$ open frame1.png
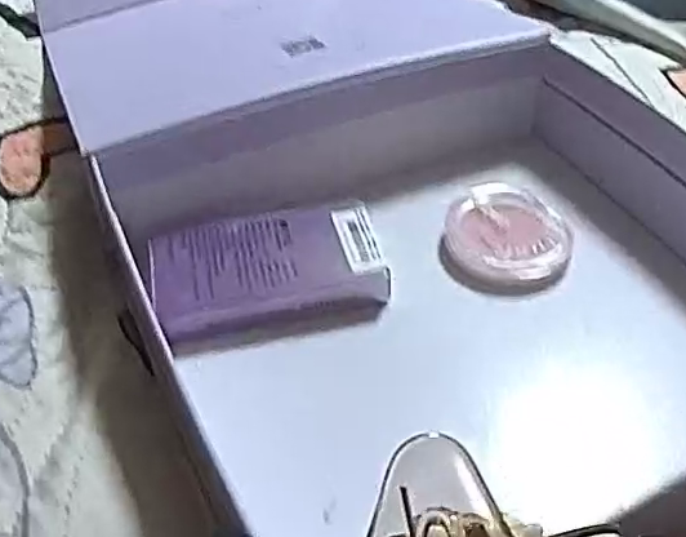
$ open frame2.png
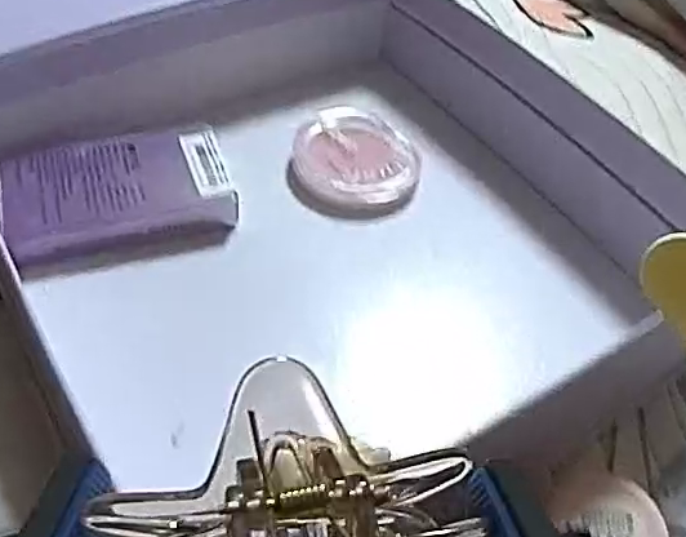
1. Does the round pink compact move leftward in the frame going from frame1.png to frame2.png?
yes
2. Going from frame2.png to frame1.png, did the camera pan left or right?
left
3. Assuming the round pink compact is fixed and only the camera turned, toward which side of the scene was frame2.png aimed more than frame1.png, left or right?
right
